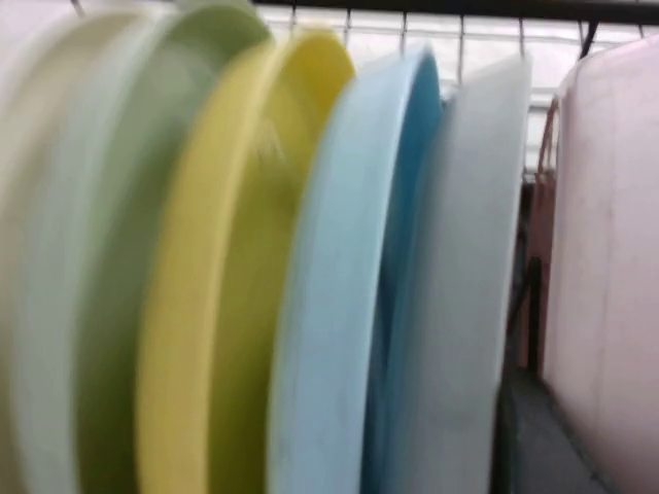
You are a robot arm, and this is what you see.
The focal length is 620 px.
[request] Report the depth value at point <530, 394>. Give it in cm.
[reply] approx. 10.0 cm
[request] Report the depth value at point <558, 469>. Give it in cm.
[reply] approx. 8.0 cm
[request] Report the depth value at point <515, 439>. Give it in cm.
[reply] approx. 8.7 cm
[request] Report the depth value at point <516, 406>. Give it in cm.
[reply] approx. 9.6 cm
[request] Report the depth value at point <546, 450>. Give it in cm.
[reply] approx. 8.4 cm
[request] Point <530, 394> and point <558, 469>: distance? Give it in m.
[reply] approx. 0.021 m
